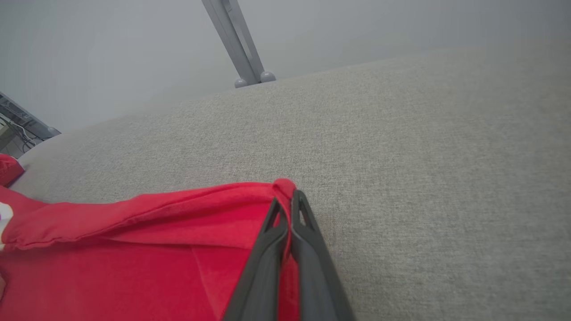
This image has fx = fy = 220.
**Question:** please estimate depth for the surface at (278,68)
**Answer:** 57 centimeters

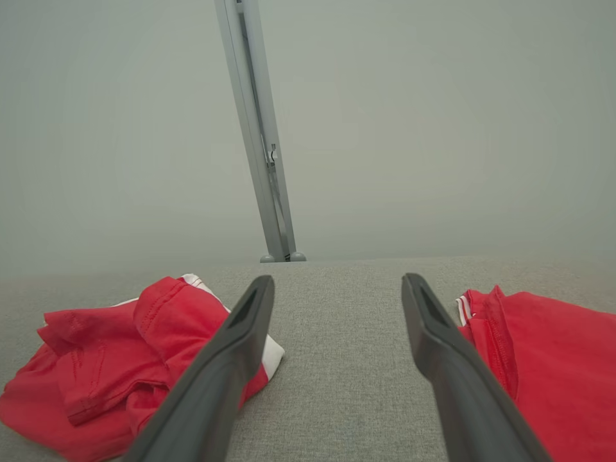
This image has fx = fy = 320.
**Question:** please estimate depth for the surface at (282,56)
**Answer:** 64 centimeters

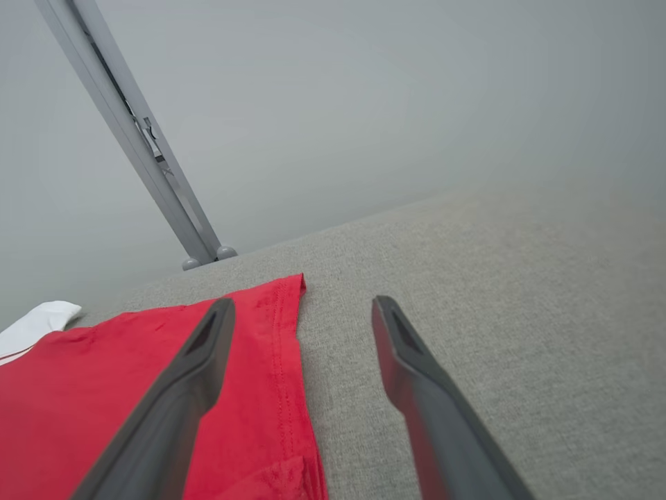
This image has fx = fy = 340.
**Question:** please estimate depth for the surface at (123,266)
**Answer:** 67 centimeters

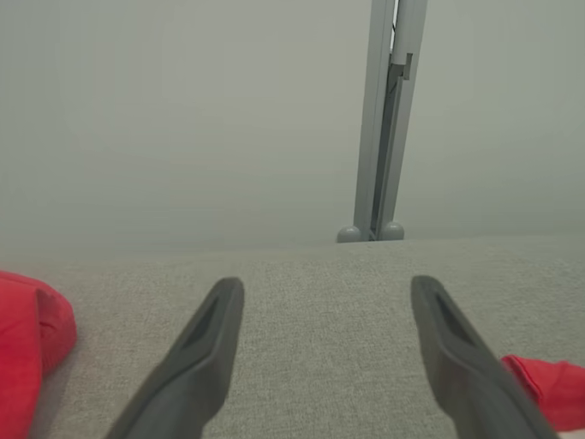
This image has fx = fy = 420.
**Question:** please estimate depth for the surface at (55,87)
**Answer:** 58 centimeters

